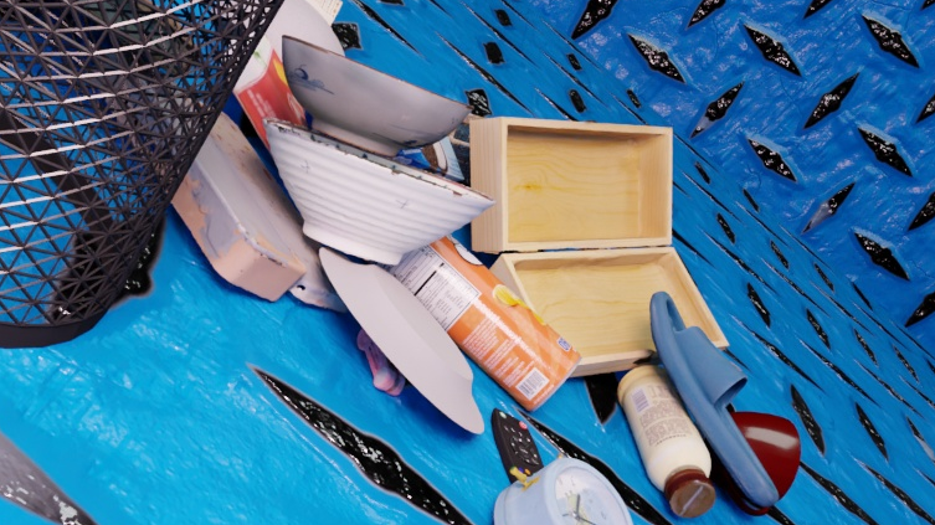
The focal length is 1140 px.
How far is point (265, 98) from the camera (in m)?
0.919
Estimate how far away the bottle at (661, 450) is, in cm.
101.1
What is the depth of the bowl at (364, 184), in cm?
82.5
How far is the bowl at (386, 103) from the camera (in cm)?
83.1
